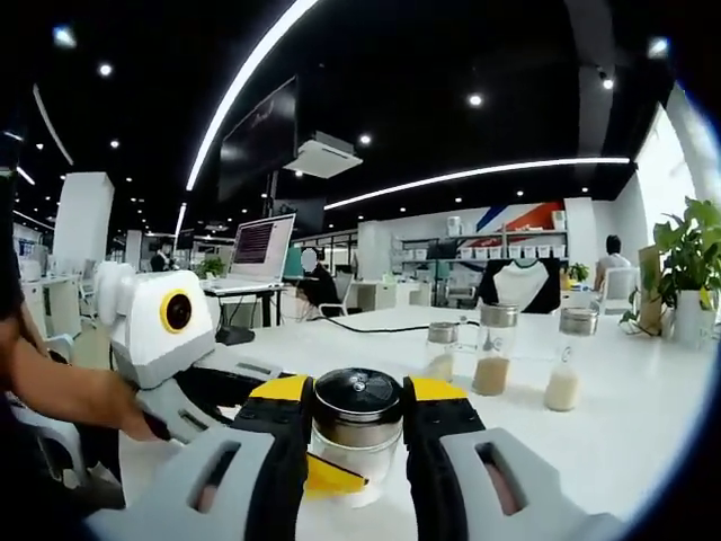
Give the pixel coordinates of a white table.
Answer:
[631, 416]

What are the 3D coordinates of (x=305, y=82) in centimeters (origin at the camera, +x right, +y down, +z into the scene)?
(-58.8, -209.6, 200.5)

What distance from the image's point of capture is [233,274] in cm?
86.3

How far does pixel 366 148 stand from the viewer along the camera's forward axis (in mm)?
3464

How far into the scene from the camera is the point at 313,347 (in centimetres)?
49.0

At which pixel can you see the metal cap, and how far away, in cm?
[357, 395], 10.1 cm

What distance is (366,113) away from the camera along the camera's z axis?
8.533 feet

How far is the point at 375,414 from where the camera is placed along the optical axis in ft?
0.296

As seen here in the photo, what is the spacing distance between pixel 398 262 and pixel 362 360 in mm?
5418

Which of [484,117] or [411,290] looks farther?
[411,290]

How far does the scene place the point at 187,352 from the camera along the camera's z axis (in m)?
0.118

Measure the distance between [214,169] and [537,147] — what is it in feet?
18.379

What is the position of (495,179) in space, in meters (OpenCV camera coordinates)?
(2.789, -1.848, 4.033)

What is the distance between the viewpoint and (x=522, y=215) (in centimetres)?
413.6

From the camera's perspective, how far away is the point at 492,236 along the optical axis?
445.6 cm

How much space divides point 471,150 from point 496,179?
1328 mm

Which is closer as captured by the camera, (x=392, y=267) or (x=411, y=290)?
(x=411, y=290)

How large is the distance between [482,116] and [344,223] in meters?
4.280

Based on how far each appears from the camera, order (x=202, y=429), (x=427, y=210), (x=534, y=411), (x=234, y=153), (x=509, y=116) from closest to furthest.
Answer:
(x=202, y=429), (x=534, y=411), (x=234, y=153), (x=509, y=116), (x=427, y=210)
